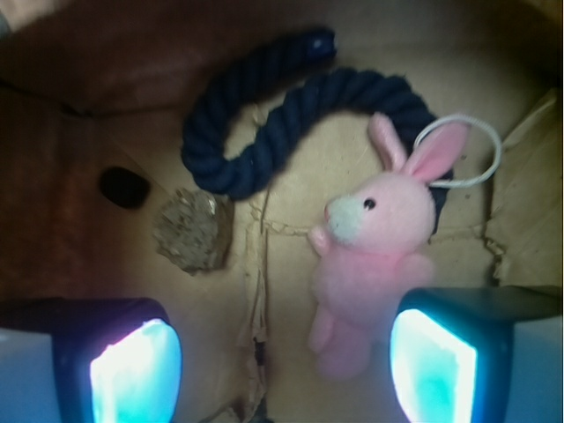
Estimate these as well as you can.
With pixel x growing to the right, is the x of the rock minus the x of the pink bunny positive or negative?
negative
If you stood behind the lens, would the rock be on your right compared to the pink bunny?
no
